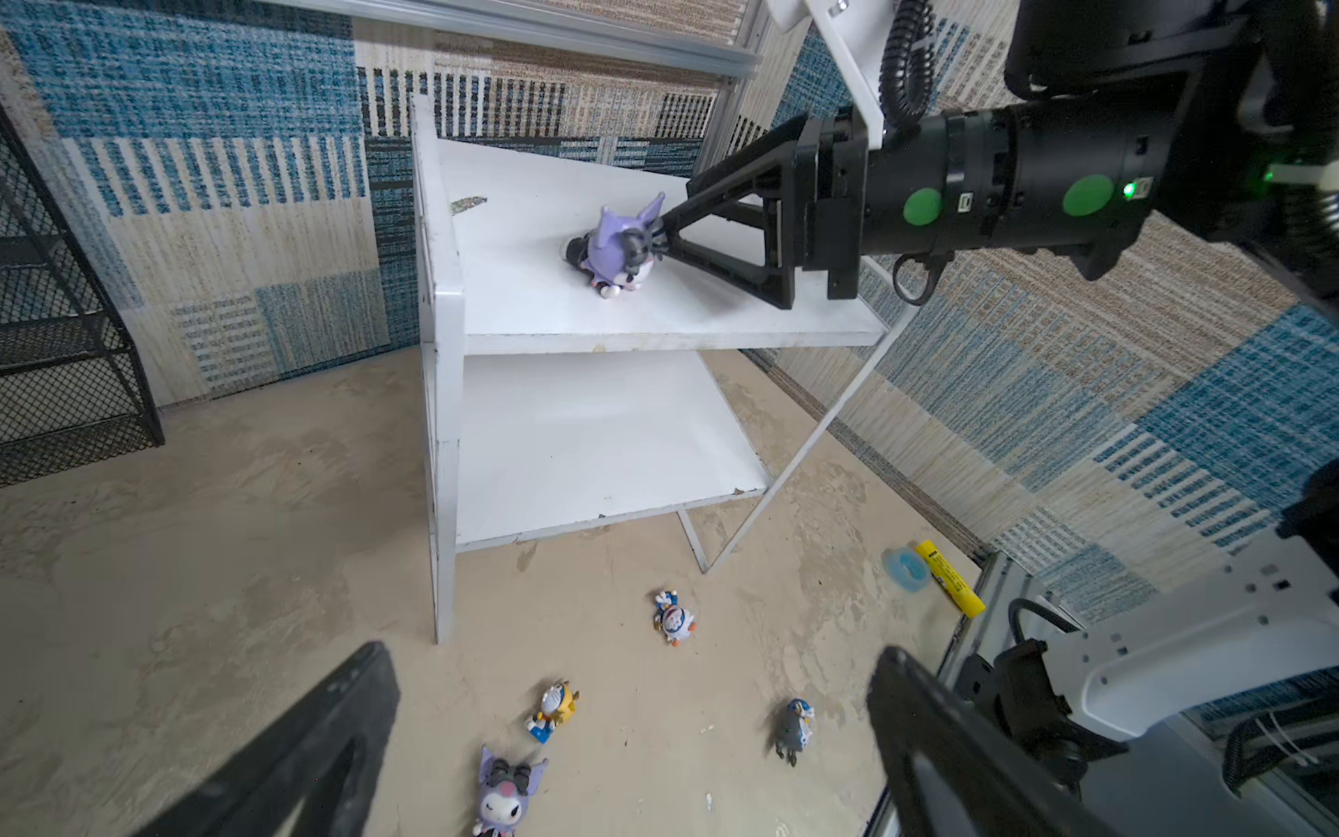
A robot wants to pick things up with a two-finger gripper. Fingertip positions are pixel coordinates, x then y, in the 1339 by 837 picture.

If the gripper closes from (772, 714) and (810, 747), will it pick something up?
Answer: Yes

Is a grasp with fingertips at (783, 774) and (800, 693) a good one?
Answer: Yes

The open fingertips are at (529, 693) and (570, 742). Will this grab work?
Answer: Yes

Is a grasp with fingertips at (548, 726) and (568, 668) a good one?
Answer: No

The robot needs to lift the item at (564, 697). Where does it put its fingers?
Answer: [[531, 694], [571, 738]]

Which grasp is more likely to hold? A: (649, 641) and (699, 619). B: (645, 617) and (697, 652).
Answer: A

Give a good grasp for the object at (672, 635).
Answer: [[648, 645], [699, 613]]

